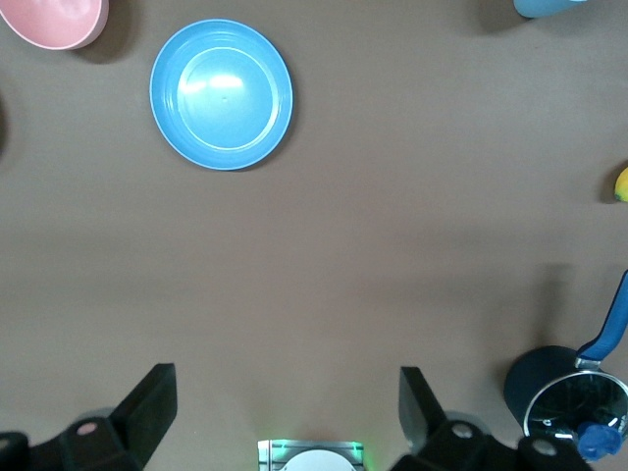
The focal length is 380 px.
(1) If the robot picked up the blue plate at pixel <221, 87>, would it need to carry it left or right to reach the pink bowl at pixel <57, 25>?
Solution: left
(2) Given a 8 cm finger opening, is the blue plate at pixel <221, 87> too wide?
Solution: Yes.
